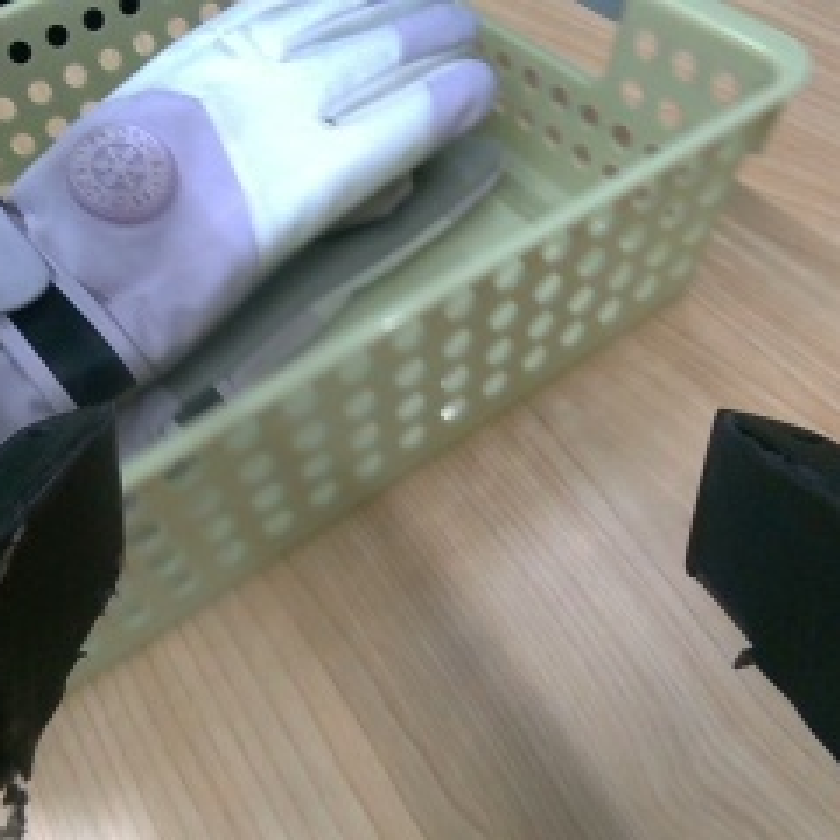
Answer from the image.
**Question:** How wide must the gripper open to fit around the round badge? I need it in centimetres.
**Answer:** 2.9 cm

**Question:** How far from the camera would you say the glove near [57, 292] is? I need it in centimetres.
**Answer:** 20.3 cm

